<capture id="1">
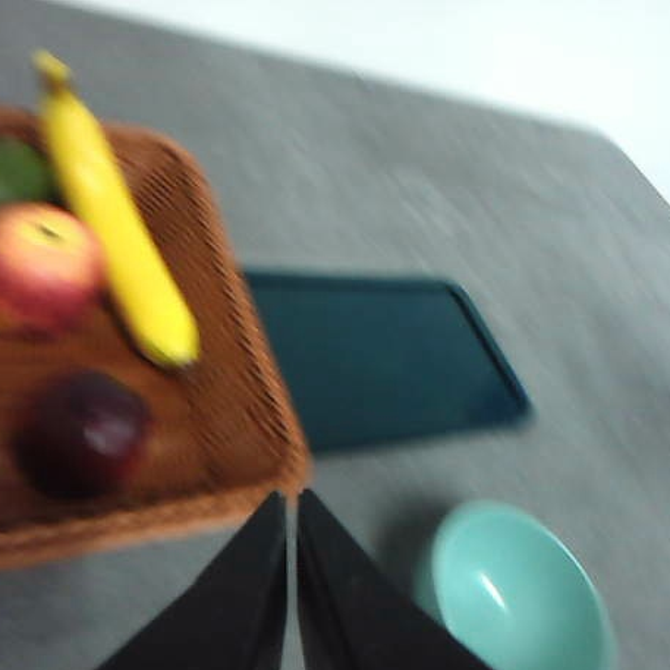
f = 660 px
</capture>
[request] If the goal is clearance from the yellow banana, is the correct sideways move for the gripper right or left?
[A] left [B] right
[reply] [B]
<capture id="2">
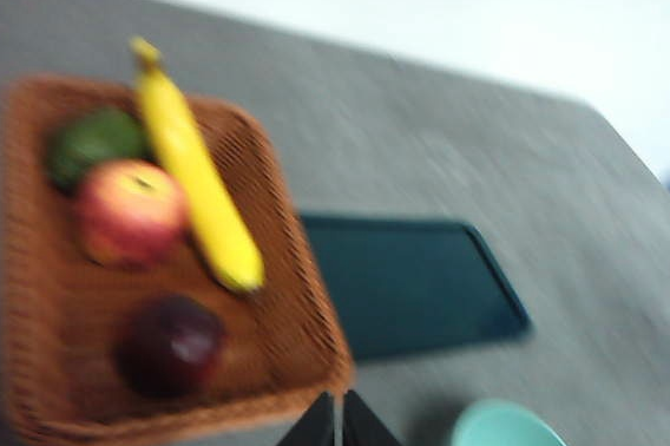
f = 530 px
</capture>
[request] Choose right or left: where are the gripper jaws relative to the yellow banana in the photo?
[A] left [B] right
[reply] [B]
